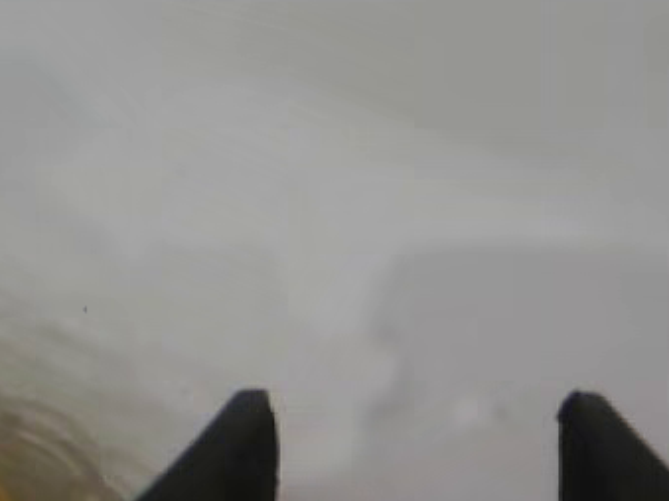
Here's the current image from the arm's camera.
the spot at pixel x=93, y=308 vs the spot at pixel x=245, y=427 farther:
spot at pixel x=93, y=308
the spot at pixel x=237, y=468 vs the spot at pixel x=26, y=500 farther:
spot at pixel x=26, y=500
the spot at pixel x=650, y=381 depth from viewpoint (cm):
19
the spot at pixel x=320, y=322 distance from lens (cm):
20
the spot at pixel x=154, y=348 z distance from camera (cm):
20
